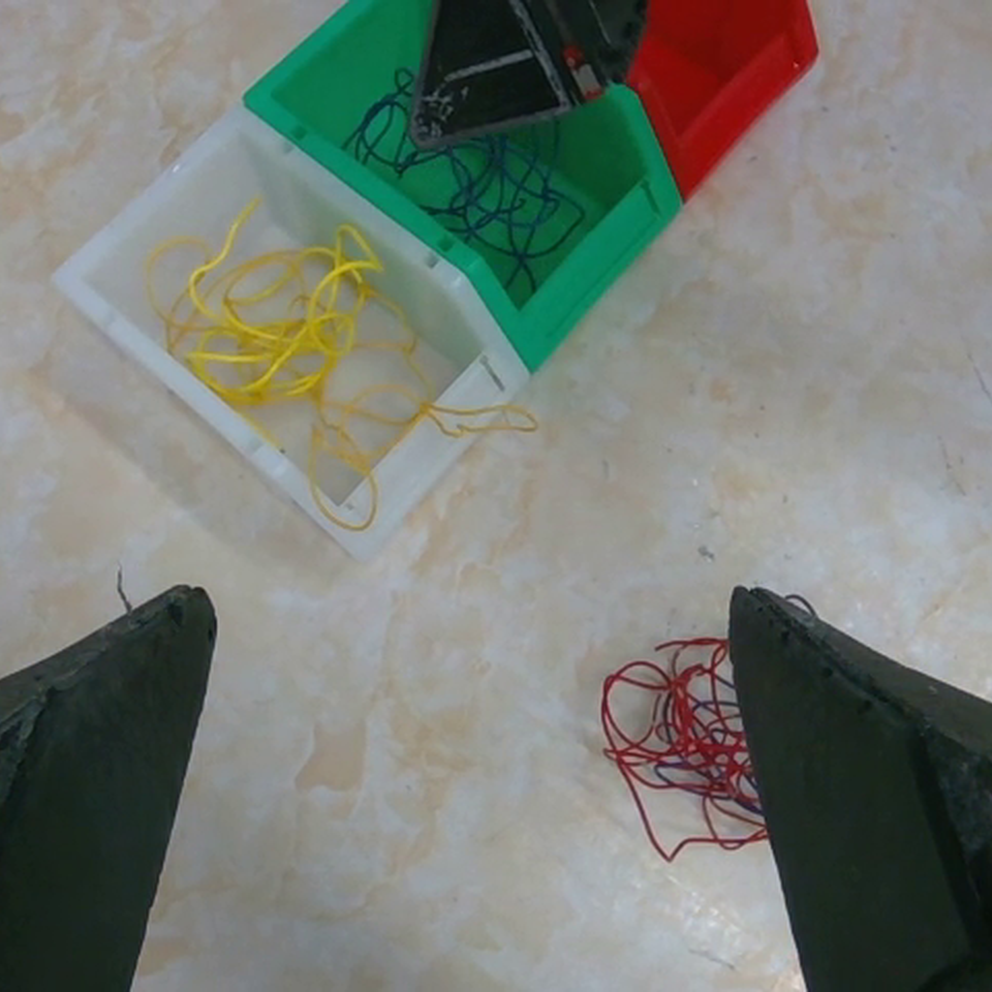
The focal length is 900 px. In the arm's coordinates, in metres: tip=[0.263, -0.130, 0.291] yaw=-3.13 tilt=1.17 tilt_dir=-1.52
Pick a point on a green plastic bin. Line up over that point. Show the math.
Green plastic bin: pixel (321, 87)
Where the gripper would land: (518, 714)
Error right in the image ≈ -0.092 m
Error up in the image ≈ 0.296 m
Image right, in the arm's axes = (cos(yaw), sin(yaw)) = (cos(-3.13), sin(-3.13)) = (-1.000, -0.012)
Image up, in the arm's axes = (-sin(yaw), cos(yaw)) = (0.012, -1.000)
Move = error right × image right + error up × image up = -0.092 × (-1.000, -0.012) + 0.296 × (0.012, -1.000) = (0.096, -0.295) m
Goal = tip + move = (0.263, -0.130) + (0.096, -0.295) = (0.359, -0.425) m
Distance to move = √(0.096² + (-0.295)²) = 0.310 m
Lined up before the move (within 0.02 m)? 0.310 ≥ 0.02, so no
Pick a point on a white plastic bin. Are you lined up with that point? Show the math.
White plastic bin: pixel (242, 164)
Where the gripper would land: (518, 714)
Error right in the image ≈ -0.125 m
Error up in the image ≈ 0.249 m
Image right, in the arm's axes = (cos(yaw), sin(yaw)) = (cos(-3.13), sin(-3.13)) = (-1.000, -0.012)
Image up, in the arm's axes = (-sin(yaw), cos(yaw)) = (0.012, -1.000)
Move = error right × image right + error up × image up = -0.125 × (-1.000, -0.012) + 0.249 × (0.012, -1.000) = (0.128, -0.247) m
Goal = tip + move = (0.263, -0.130) + (0.128, -0.247) = (0.391, -0.377) m
Distance to move = √(0.128² + (-0.247)²) = 0.278 m
Lined up (within 0.02 m)? 0.278 ≥ 0.02, so no
